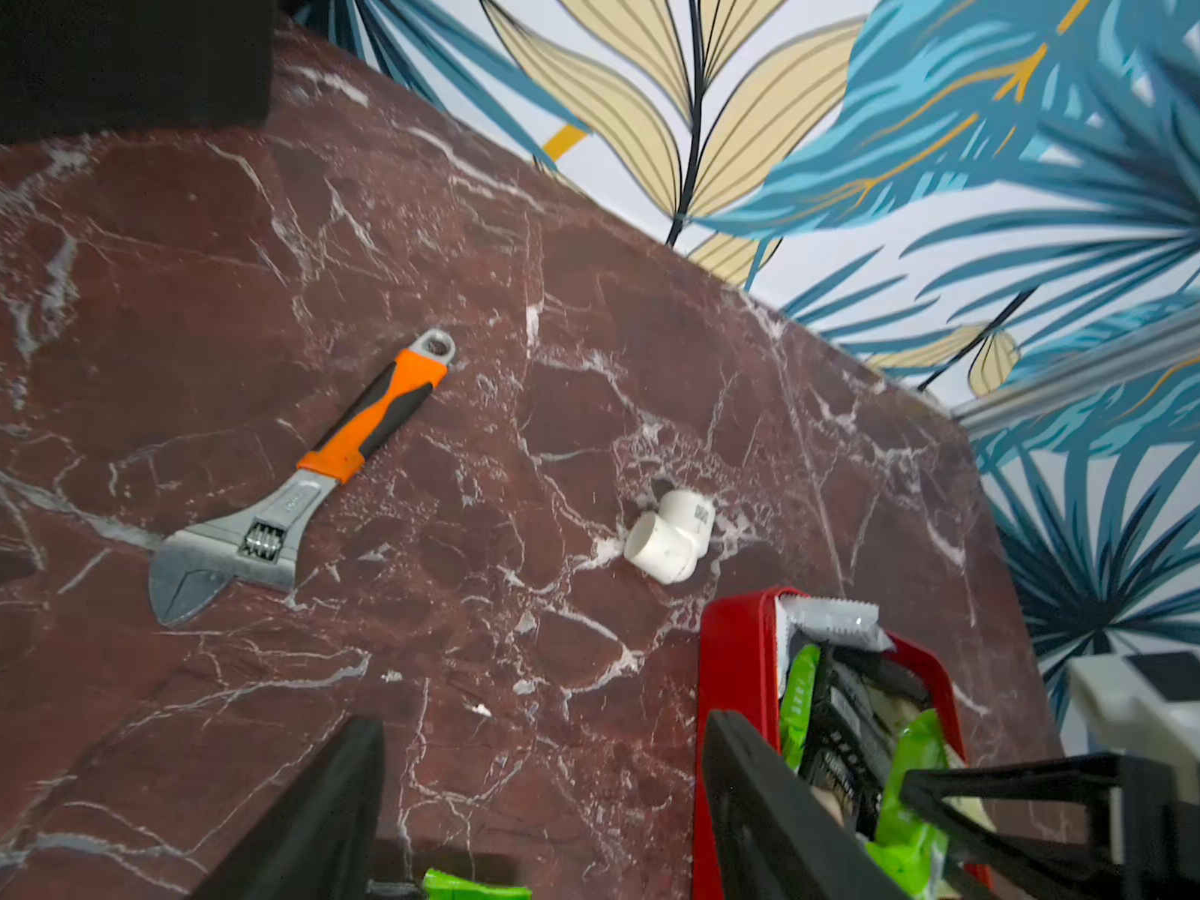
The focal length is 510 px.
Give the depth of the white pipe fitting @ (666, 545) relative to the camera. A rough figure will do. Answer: 32 centimeters.
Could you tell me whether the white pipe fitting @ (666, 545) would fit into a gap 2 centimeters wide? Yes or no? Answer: No.
